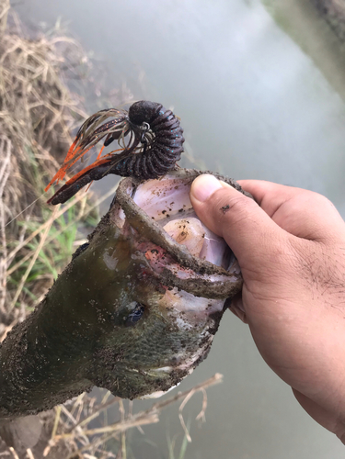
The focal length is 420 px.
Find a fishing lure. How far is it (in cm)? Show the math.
Position in the image: (132, 153)
Edges: (45, 188), (179, 124)
Apparent size = √((179 − 45)² + (188 − 124)²) = 148 px
True size ≈ 8.5 cm
Distance from the camera = focal length × true size ÷ apparent size = 420 × 8.5 ÷ 148 = 24.1 cm
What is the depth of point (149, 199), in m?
0.263
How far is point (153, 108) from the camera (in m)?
0.225
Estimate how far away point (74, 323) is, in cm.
22.9
